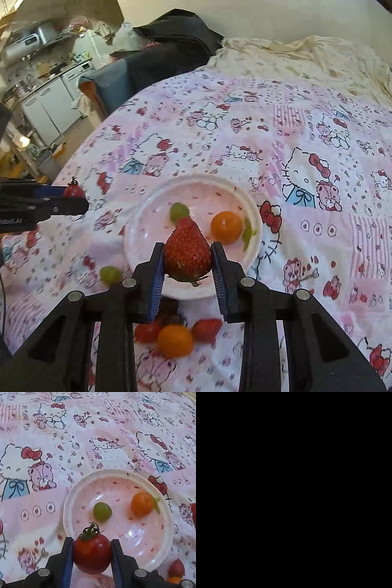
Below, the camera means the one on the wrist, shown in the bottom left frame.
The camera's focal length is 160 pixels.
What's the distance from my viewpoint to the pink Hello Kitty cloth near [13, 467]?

262 millimetres

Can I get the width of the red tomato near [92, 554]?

29 millimetres

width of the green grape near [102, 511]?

31 millimetres

